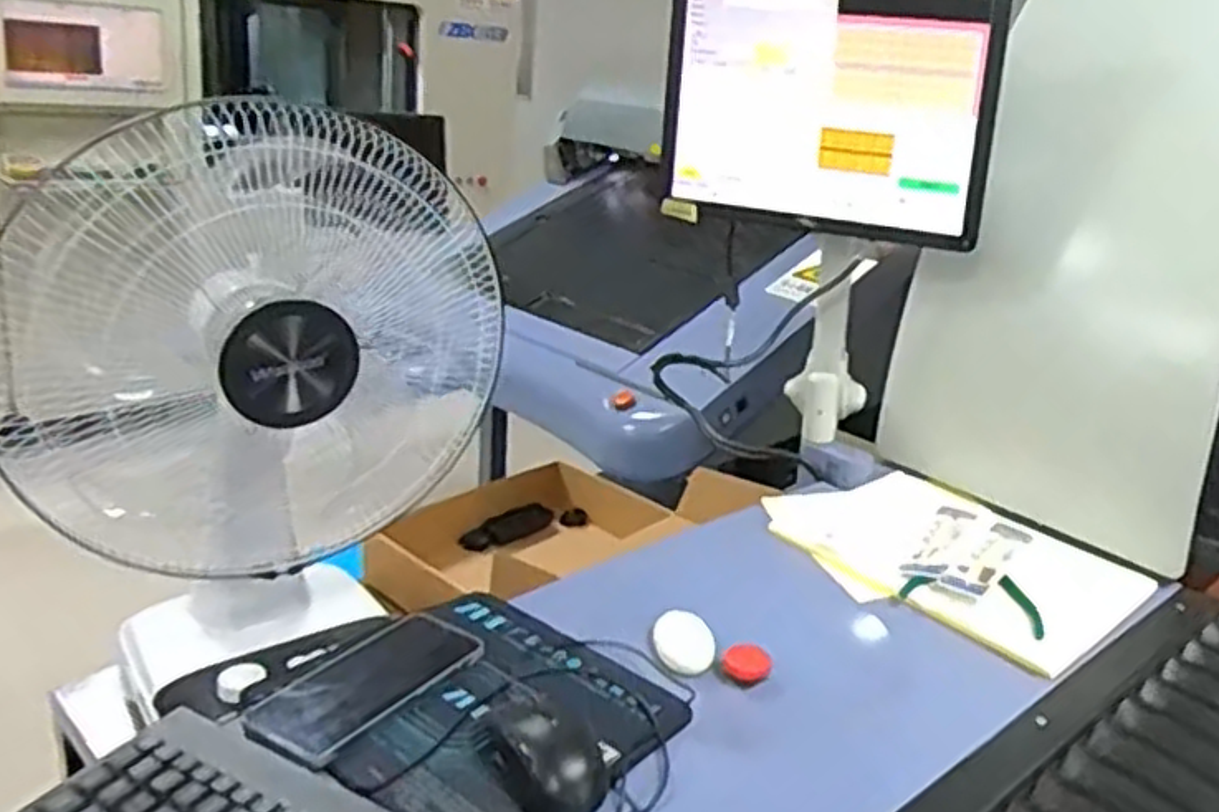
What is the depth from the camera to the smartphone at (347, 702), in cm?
69.1
